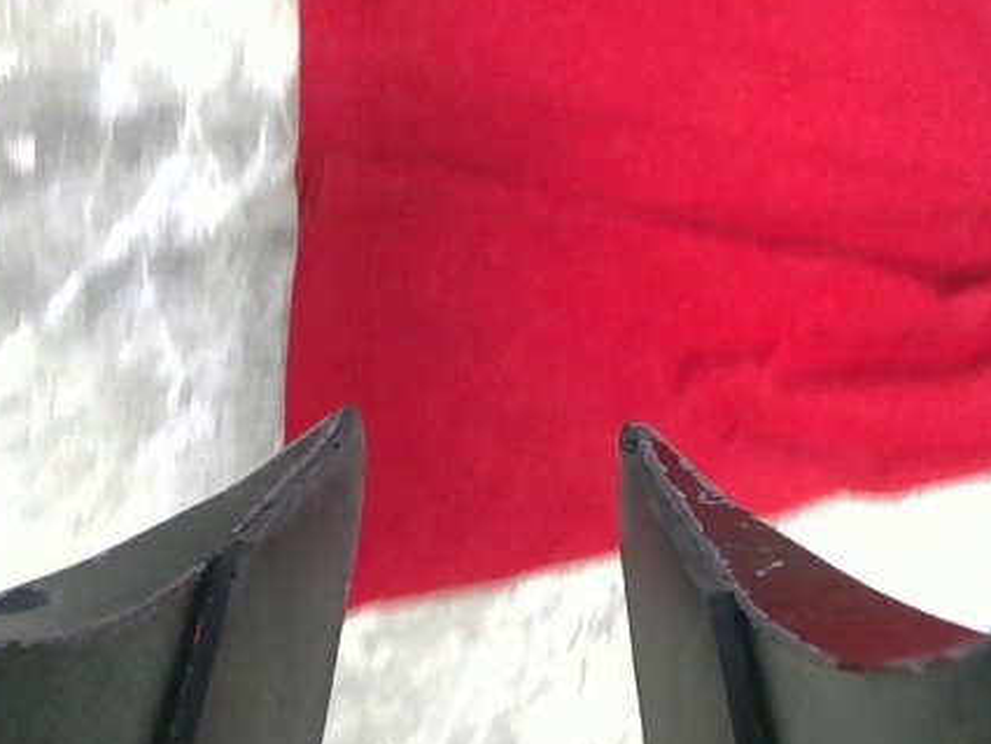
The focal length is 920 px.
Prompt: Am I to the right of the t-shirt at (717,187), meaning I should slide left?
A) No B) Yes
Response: A) No

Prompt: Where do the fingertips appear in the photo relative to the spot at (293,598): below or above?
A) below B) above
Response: B) above

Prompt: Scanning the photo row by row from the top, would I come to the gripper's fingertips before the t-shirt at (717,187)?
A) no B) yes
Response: A) no

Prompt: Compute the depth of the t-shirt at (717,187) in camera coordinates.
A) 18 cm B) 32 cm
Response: B) 32 cm

